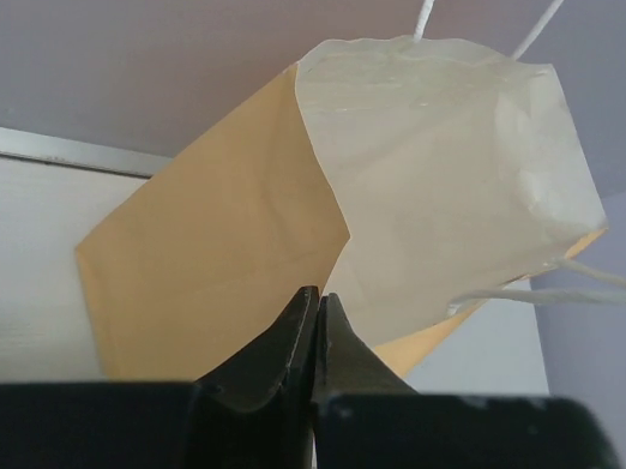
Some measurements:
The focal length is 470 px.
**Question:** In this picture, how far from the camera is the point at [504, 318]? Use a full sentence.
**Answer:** The point at [504, 318] lies at roughly 65.0 cm from the camera.

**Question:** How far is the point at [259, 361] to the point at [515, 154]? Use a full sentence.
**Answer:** A string stretched from the point at [259, 361] to the point at [515, 154] would measure 23.9 cm.

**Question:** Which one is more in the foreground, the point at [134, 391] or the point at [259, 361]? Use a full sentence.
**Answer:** Between the point at [259, 361] and the point at [134, 391], the nearer to the camera turns out to be the point at [134, 391].

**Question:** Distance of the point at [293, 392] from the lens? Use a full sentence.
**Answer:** From the look of it, the point at [293, 392] is 7.6 cm from the camera.

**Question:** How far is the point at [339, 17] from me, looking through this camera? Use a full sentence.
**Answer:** The distance from the camera to the point at [339, 17] is 26.7 cm.

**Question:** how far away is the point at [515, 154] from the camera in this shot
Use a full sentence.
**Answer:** The distance from the camera to the point at [515, 154] is 27.6 cm.

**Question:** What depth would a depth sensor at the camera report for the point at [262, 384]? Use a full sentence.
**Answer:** The point at [262, 384] sits 7.7 cm from the camera.

